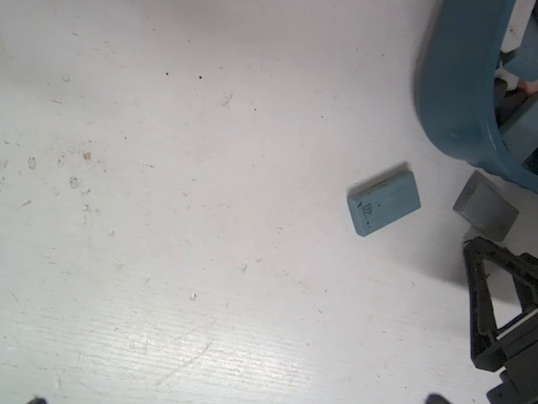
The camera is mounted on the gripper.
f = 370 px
**Question:** need width of the grey eraser at pixel x=484, y=212
**Answer:** Somewhere near 47 mm.

**Question:** From where this photo was taken, how far away is the grey eraser at pixel x=484, y=212?
**Answer:** It's roughly 259 mm from the lens.

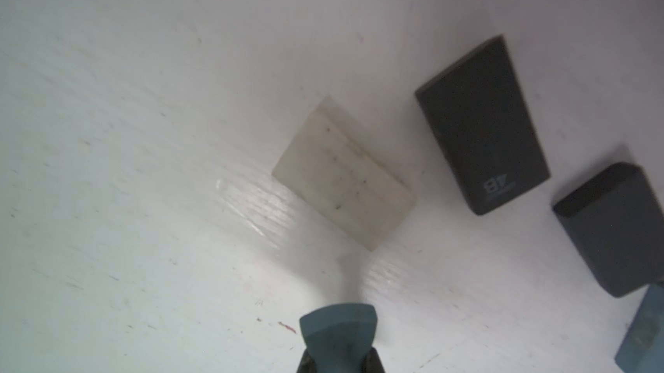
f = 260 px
**Question:** need width of the white eraser at pixel x=342, y=172
**Answer:** Somewhere near 30 mm.

**Question:** From where this photo was taken, how far away is the bench at pixel x=133, y=185?
**Answer:** It's roughly 97 mm from the lens.

